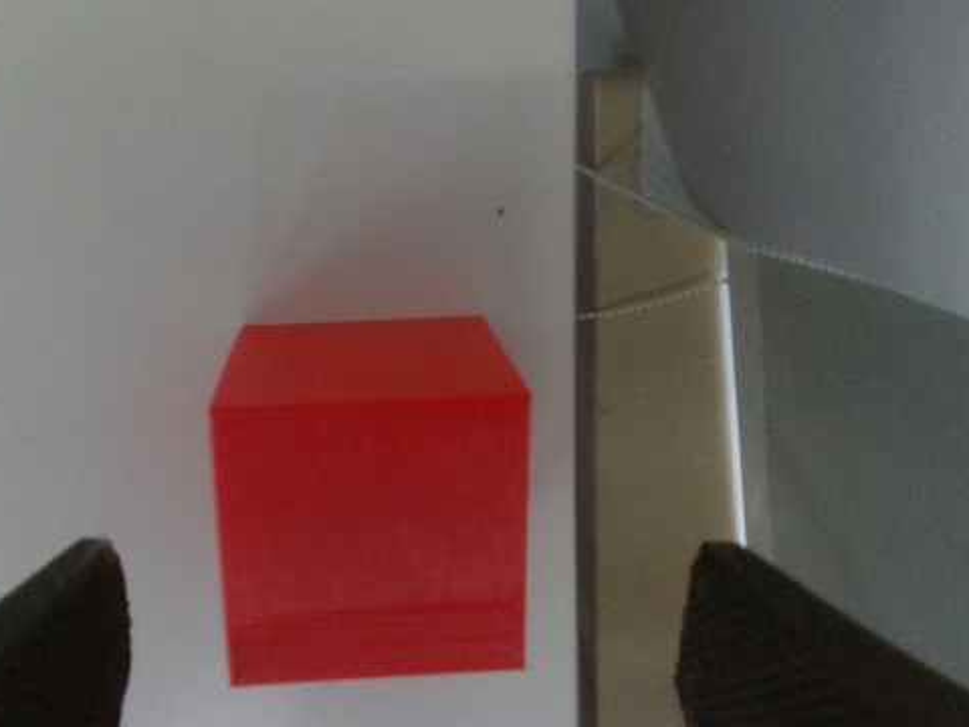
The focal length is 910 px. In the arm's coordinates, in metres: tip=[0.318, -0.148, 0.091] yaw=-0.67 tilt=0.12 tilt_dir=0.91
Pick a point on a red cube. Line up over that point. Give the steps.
Red cube: at (370, 495)
Going straight down, the gripper lands at: (402, 521)
Error right in the image ≈ -0.005 m
Error up in the image ≈ 0.003 m
Image right, in the arm's axes = (cos(yaw), sin(yaw)) = (cos(-0.67), sin(-0.67)) = (0.784, -0.621)
Image up, in the arm's axes = (-sin(yaw), cos(yaw)) = (0.621, 0.784)
Move = error right * image right + error up * image up = -0.005 * (0.784, -0.621) + 0.003 * (0.621, 0.784) = (-0.002, 0.005) m
New position = tip + move = (0.318, -0.148) + (-0.002, 0.005) = (0.316, -0.143) m
Distance to move = sqrt((-0.002)^2 + 0.005^2) = 0.005 m
Lined up before the move (within 0.02 m)? 0.005 < 0.02, so yes
